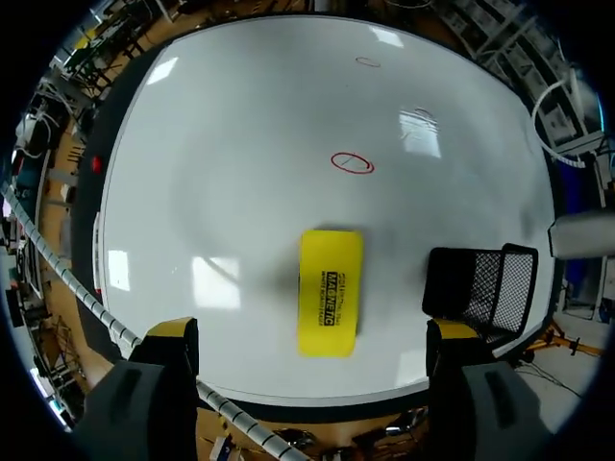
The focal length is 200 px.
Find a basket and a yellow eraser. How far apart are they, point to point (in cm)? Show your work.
Basket: pixel (481, 288), depth ≈ 14.2 cm
Yellow eraser: pixel (332, 254), depth ≈ 15.9 cm
Offset in the image plane ≈ 15.6 cm
Depth offset = 15.9 - 14.2 = 1.7 cm
Distance = sqrt(offset in the image plane^2 + depth offset^2) = sqrt(15.6^2 + 1.7^2) = 15.7 cm
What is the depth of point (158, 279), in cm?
17.5
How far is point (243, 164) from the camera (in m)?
0.183
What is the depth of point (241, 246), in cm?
18.1
